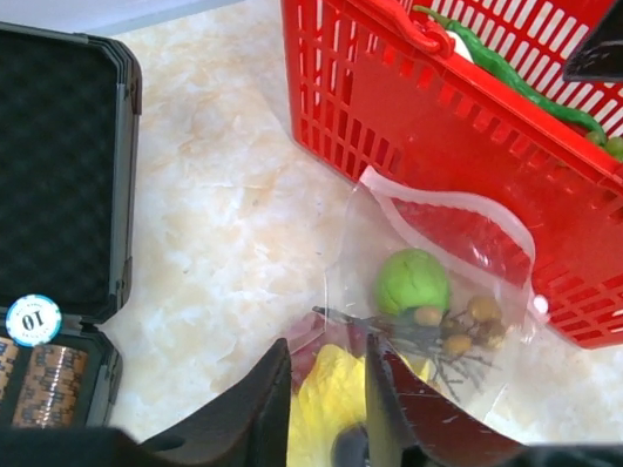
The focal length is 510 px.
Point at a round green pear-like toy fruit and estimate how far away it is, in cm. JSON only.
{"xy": [414, 283], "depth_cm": 45.0}
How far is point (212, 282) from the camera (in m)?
0.482
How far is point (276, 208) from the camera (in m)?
0.521
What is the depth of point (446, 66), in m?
0.311
